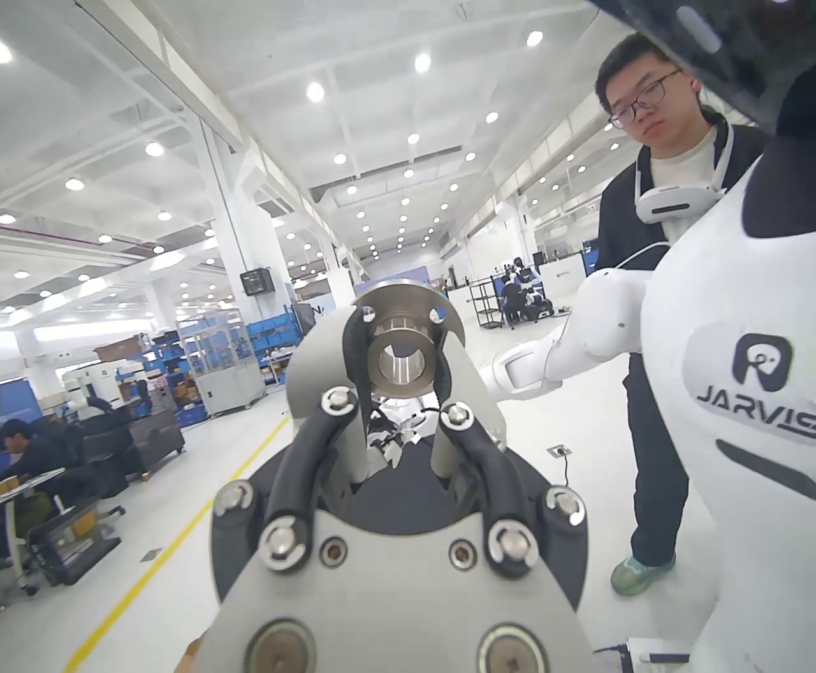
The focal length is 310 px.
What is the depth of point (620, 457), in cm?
179.2
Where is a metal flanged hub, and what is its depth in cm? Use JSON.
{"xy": [409, 316], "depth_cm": 12.6}
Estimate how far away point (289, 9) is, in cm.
338.0
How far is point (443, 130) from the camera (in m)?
6.080
